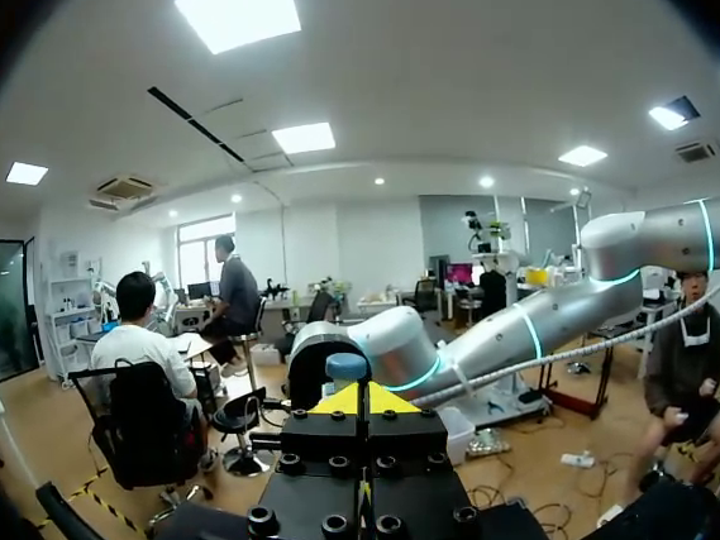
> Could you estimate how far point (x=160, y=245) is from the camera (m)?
4.74 meters.
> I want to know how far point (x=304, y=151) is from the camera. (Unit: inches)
116 inches.
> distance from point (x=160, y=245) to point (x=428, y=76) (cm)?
591 centimeters.
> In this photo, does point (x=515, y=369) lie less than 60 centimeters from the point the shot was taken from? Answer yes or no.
Yes.
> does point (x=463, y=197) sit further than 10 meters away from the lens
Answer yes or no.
No.
